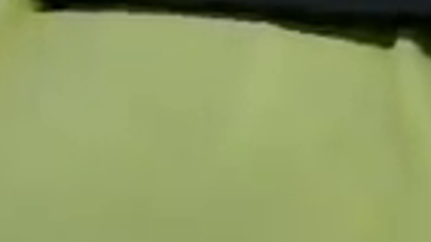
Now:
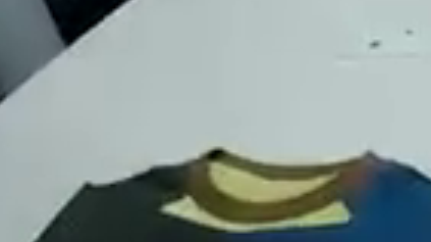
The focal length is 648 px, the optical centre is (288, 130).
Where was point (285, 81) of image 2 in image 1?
out of view
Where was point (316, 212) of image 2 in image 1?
out of view
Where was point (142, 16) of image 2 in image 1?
out of view
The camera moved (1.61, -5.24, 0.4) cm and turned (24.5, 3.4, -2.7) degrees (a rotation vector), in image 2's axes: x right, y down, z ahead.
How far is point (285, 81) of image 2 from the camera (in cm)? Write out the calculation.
Same point in image 1: out of view, so can't triangulate
Depth ≈ 56.9 cm
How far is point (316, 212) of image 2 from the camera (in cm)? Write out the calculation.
Same point in image 1: out of view, so can't triangulate
Depth ≈ 39.1 cm
